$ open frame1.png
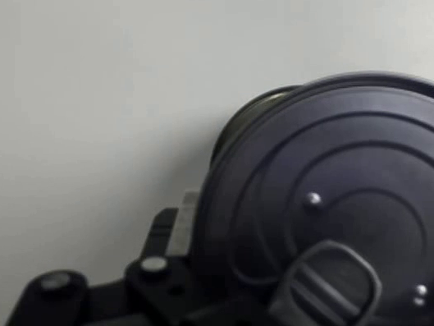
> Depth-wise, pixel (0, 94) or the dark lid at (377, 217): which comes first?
dark lid at (377, 217)
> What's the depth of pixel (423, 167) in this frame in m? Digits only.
0.132
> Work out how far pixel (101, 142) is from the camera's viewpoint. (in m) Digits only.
0.336
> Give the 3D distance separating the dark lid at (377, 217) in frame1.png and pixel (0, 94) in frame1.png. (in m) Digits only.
0.272
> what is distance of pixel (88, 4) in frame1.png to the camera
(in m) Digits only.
0.331
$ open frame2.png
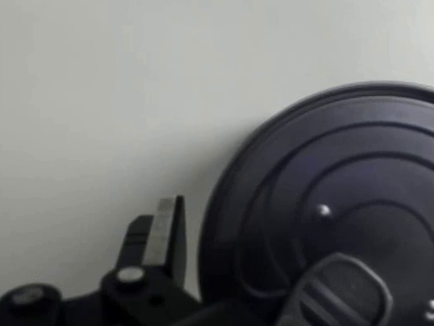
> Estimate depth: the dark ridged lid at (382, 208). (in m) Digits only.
0.134
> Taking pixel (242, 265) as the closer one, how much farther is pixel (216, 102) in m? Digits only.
0.182
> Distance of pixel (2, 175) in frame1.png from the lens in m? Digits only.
0.343
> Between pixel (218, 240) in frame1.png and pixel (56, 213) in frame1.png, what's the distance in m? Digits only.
0.227
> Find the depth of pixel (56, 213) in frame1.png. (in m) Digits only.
0.342
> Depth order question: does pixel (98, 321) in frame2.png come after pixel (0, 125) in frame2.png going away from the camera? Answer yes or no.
No.
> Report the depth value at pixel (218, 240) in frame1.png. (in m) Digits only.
0.136
